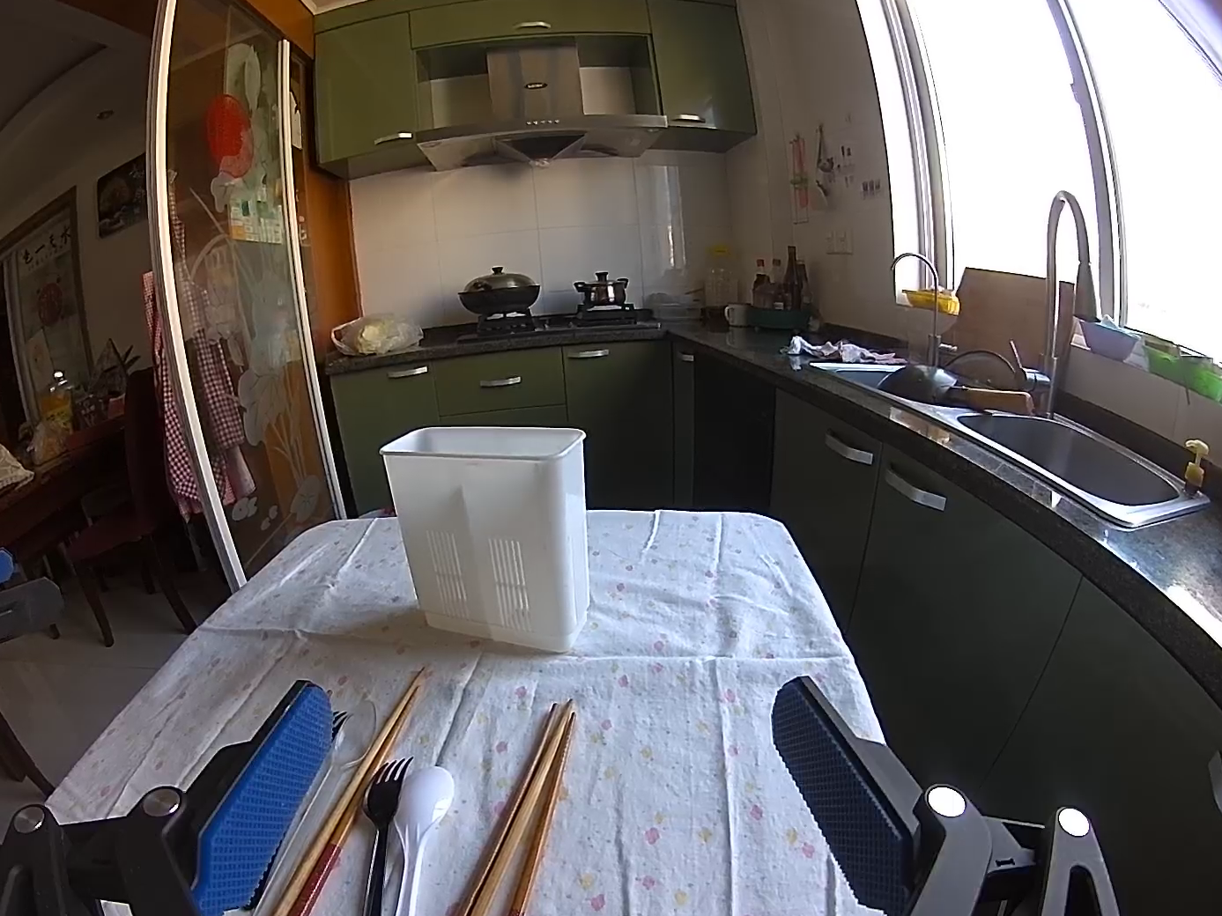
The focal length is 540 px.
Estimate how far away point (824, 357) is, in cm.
112.0
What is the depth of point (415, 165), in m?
1.915
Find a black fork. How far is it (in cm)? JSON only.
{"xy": [381, 802], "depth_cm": 27.5}
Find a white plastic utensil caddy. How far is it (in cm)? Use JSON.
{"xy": [488, 504], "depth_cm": 36.0}
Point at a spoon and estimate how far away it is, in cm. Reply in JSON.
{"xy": [429, 790], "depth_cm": 28.1}
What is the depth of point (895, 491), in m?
0.657
